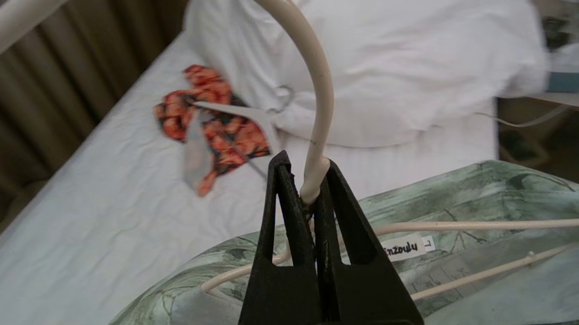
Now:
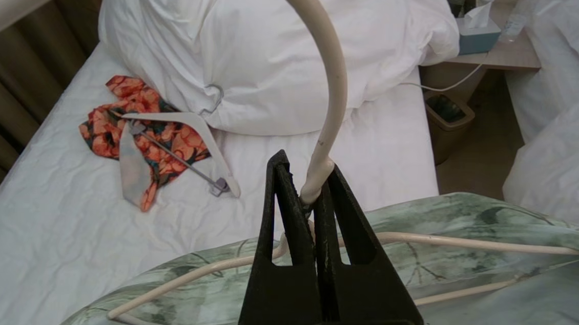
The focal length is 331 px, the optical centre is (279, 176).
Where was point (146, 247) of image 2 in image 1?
[197, 230]
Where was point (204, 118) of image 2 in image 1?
[270, 117]
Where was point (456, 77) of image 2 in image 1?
[535, 114]
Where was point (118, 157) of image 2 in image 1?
[185, 141]
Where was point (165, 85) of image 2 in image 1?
[239, 80]
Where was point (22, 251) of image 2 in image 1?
[89, 211]
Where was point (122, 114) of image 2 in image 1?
[194, 102]
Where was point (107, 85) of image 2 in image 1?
[184, 72]
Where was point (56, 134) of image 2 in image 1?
[132, 110]
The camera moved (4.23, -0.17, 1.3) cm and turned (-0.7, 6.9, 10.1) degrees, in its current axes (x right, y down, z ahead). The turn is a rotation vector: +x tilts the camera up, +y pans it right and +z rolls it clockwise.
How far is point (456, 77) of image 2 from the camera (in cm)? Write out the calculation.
Same point in image 1: (535, 114)
Lens distortion: small
Without the rotation = (535, 114) rotated by (0.7, -6.9, -10.1) degrees = (464, 77)
Parallax in x = 464 - 456 = 8 px, too small to triangulate
Depth ≈ 131.0 cm
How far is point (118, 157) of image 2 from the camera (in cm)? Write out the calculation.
Same point in image 1: (185, 141)
Lens distortion: small
Without the rotation = (185, 141) rotated by (0.7, -6.9, -10.1) degrees = (135, 157)
Parallax in x = 135 - 118 = 17 px
Pixels from centre = 135 - 279 = -144 px
Depth = (focal length × move right - pixels from centre × move ahead) / parallax = (331 × 4.23 - (-144) × 1.3) / 17 = (1400.13 - (-187.2)) / 17 = 1587.33 / 17 = 93.4 cm
